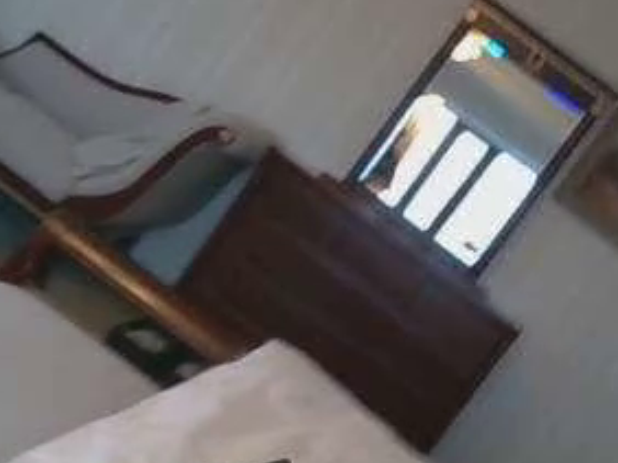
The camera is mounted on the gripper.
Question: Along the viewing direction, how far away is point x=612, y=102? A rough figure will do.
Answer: That's 3.5m.

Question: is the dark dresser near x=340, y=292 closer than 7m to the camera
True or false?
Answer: true

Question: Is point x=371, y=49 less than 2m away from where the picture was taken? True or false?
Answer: false

